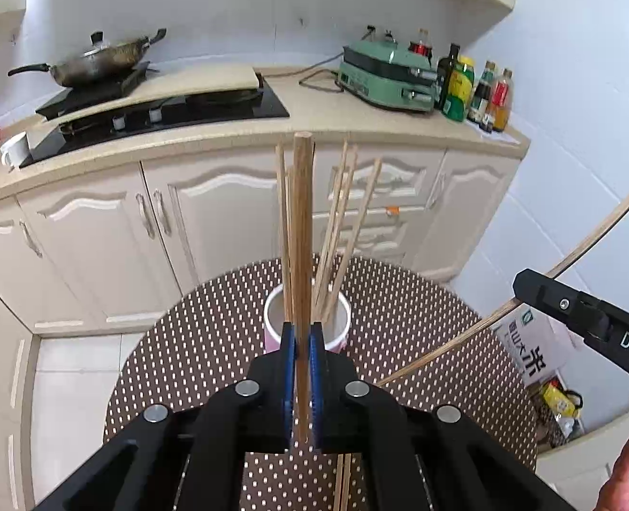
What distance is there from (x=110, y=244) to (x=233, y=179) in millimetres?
394

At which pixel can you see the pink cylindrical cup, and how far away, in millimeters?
(342, 340), 253 millimeters

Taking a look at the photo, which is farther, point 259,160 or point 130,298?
point 130,298

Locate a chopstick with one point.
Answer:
(302, 230)

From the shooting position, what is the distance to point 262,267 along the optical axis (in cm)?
43.5

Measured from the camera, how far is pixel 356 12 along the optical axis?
2.748 feet

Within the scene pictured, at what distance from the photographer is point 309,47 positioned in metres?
0.923

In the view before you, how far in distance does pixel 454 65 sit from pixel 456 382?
94.5 centimetres

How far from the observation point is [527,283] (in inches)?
5.17

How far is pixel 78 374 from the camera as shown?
821mm

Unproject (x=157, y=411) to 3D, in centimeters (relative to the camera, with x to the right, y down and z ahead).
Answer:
(-4.1, 4.2, 6.2)

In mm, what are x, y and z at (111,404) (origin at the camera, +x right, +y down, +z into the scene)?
(-239, 177, 254)

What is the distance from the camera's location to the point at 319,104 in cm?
74.7

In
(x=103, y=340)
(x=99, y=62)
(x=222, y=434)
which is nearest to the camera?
(x=222, y=434)

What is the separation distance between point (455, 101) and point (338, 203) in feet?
2.712

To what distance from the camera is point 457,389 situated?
32.3cm

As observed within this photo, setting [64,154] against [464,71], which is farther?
[464,71]

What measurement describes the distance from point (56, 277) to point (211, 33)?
3.233 feet

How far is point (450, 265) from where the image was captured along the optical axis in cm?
124.0
